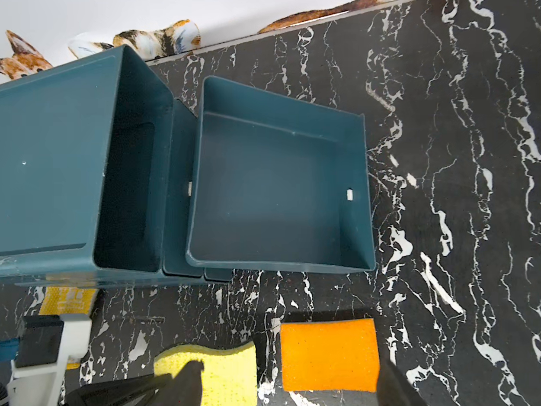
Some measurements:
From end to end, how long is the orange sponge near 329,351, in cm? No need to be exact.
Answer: The span of the orange sponge near 329,351 along its longest direction is 11 cm.
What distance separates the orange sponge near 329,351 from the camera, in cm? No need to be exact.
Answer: The distance between the lens and the orange sponge near 329,351 is 34 cm.
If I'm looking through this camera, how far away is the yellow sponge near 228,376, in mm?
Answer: The camera sees the yellow sponge near 228,376 at a depth of 333 mm.
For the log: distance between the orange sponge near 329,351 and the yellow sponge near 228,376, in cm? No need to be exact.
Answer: The yellow sponge near 228,376 lies at a distance from the orange sponge near 329,351 of about 12 cm.
